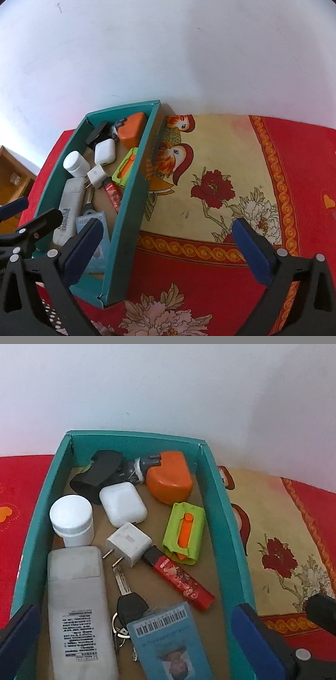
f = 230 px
Estimate the real-world distance between the spot at pixel 235,588 and the charger plug @ 128,544. Measure in inches. Digits only. Answer: 4.3
Where along the depth axis is the green cutter @ 185,528, counting from the camera? Measure in inches. Digits only. Answer: 9.7
From the camera, how far is the teal cardboard box @ 227,526? Measure in inches. Digits only. Answer: 8.5
Has the charger plug @ 128,544 got more than 4 inches of space between it and the camera? Answer: yes
The key @ 130,605 and the green cutter @ 185,528: distance? Measure in inches. Digits only. Answer: 4.0
I'm trying to tell which is farther from the camera, the white earbud case @ 123,504 or the spot at pixel 240,477. Answer: spot at pixel 240,477
I need to know: is the spot at pixel 235,588 nearer the camera than the orange case @ 169,476 is? Answer: yes
